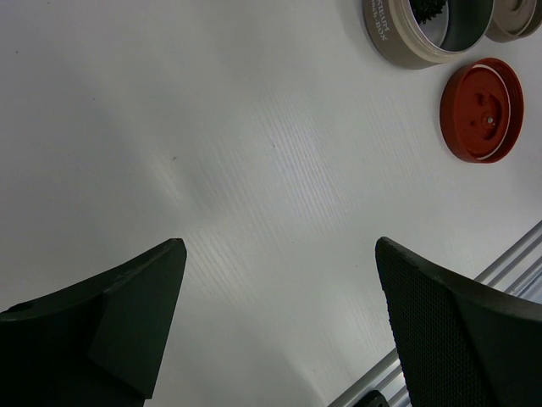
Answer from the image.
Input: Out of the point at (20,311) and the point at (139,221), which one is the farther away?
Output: The point at (139,221)
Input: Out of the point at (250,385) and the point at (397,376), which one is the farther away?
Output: The point at (397,376)
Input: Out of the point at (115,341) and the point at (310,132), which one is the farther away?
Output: The point at (310,132)
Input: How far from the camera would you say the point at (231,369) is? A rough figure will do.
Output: 301 millimetres
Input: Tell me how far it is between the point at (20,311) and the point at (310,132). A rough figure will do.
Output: 268 millimetres
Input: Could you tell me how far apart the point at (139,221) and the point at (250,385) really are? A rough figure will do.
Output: 185 millimetres
